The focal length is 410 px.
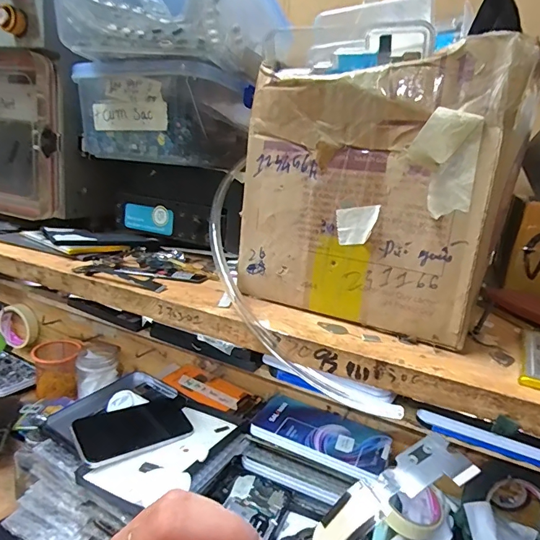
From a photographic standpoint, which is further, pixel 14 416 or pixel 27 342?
pixel 27 342

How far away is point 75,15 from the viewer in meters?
0.33

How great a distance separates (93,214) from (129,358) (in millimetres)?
381

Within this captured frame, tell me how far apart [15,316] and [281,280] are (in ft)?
2.61

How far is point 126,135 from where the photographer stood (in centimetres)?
37.9

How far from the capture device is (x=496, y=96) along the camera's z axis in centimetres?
22.2

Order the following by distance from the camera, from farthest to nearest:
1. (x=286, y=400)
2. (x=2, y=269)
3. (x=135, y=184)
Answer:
(x=286, y=400), (x=135, y=184), (x=2, y=269)

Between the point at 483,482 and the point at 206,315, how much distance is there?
1.426 ft

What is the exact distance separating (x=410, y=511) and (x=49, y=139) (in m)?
0.62

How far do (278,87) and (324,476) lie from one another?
501 millimetres

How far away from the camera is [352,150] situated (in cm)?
26.2

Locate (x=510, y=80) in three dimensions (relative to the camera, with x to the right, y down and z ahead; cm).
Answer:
(12.8, -10.1, 22.0)

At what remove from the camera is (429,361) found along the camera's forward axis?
243mm

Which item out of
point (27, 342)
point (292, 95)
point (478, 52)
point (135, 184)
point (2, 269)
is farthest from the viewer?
point (27, 342)

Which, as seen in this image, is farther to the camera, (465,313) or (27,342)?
(27,342)

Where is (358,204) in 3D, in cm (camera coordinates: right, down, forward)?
(5.7, -4.2, 26.5)

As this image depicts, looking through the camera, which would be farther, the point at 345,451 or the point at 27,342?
the point at 27,342

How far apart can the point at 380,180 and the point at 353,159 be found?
0.88 inches

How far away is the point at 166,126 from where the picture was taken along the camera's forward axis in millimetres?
353

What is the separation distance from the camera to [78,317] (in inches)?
31.22

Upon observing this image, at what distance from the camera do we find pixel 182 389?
65.2 centimetres

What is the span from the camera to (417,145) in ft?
0.74

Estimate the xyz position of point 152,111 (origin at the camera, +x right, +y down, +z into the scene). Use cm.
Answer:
(-10.1, -13.6, 35.5)
